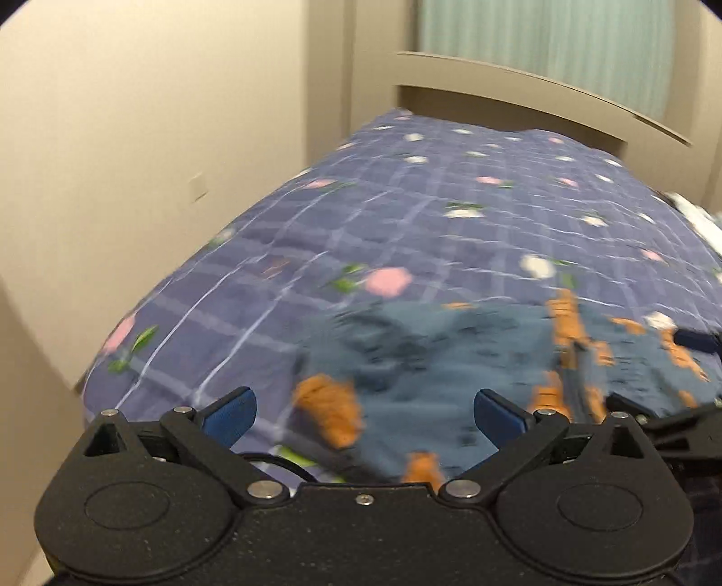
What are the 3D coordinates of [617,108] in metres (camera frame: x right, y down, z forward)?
(1.374, -1.101, 1.215)

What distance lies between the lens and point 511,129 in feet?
5.300

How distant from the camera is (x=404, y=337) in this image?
0.257 meters

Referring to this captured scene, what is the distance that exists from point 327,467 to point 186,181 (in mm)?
1302

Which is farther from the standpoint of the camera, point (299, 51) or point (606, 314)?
point (299, 51)

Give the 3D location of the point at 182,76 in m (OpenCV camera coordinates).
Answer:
(-0.689, -0.869, 0.896)

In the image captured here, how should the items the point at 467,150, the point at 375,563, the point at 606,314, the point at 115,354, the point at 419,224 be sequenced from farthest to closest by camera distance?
the point at 467,150 → the point at 419,224 → the point at 606,314 → the point at 115,354 → the point at 375,563

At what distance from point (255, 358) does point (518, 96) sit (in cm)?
186.9

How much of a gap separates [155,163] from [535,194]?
1196 mm

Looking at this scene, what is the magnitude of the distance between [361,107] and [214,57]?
930 mm

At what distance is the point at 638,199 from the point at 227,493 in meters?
1.074

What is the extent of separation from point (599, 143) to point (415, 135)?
1.400 meters

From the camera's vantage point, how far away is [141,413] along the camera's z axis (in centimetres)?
21.4

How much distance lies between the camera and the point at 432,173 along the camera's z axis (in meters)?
0.636

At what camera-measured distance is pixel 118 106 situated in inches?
28.16

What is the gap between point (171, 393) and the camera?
22.7 centimetres

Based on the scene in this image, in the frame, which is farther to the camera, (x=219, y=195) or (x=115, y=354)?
(x=219, y=195)

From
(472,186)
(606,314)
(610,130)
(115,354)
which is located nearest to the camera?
(115,354)

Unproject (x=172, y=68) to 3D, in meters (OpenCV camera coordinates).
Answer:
(-0.704, -0.873, 0.834)

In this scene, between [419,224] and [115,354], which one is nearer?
[115,354]

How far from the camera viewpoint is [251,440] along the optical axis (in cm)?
20.6

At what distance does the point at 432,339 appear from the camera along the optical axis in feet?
0.865

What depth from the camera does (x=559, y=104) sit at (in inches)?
52.92
